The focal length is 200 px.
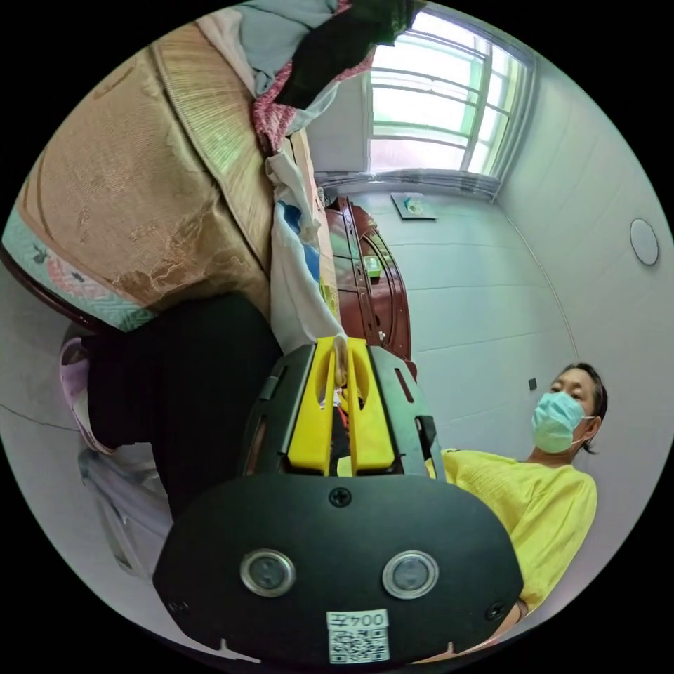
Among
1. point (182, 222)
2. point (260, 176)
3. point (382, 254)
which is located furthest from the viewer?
point (382, 254)

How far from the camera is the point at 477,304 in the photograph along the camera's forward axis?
5.640 feet

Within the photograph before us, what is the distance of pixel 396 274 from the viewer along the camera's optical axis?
1812 millimetres

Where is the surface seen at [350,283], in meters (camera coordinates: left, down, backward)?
(-0.076, -0.470, -1.562)

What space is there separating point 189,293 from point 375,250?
6.545 ft

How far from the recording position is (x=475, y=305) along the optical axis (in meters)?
1.72

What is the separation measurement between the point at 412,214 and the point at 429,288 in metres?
1.18

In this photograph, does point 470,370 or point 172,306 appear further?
point 470,370

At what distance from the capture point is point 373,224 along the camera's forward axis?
2.09 metres

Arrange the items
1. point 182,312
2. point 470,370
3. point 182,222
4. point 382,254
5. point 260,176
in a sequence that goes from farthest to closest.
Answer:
1. point 382,254
2. point 470,370
3. point 260,176
4. point 182,312
5. point 182,222

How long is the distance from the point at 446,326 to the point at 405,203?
1.86 meters

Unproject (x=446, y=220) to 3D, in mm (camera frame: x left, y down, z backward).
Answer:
(-1410, -1625, -2120)

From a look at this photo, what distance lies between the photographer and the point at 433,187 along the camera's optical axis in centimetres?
219.9

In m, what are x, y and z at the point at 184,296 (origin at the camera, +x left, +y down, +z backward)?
(0.243, -0.070, -0.244)

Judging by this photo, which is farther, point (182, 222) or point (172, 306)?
point (172, 306)

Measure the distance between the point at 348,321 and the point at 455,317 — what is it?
1.07 metres

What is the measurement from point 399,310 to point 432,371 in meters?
0.59

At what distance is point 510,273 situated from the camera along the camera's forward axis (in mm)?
1807

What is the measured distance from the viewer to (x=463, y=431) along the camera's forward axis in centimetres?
134.5

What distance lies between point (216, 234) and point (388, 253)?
6.605 feet

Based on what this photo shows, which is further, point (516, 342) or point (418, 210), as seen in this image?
point (418, 210)

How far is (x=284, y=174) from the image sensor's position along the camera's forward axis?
376 mm

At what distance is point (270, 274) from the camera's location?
0.34 meters
